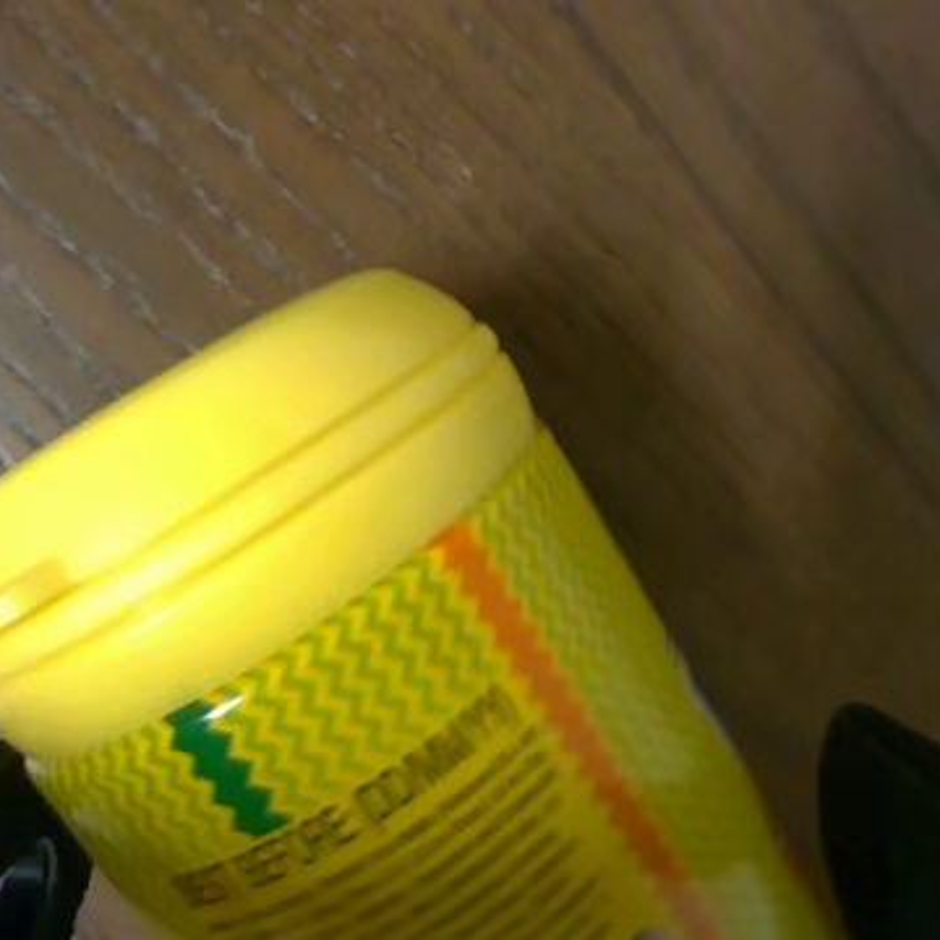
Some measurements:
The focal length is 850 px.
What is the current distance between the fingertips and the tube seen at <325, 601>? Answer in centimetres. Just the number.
4.4
